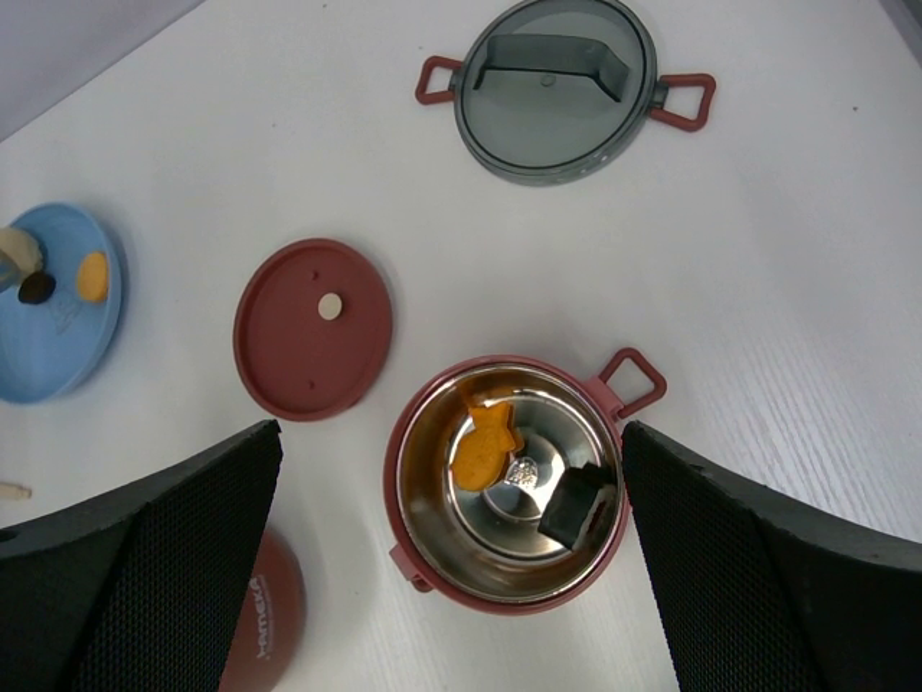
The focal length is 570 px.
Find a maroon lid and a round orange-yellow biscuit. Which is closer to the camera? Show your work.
Maroon lid: pixel (311, 327), depth ≈ 45.0 cm
Round orange-yellow biscuit: pixel (94, 267), depth ≈ 52.7 cm
Comparison: 45.0 < 52.7
Closer: maroon lid
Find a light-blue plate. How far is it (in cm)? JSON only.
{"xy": [52, 342], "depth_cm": 55.1}
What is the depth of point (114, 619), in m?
0.08
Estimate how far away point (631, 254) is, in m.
0.37
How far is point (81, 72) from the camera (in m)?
0.60
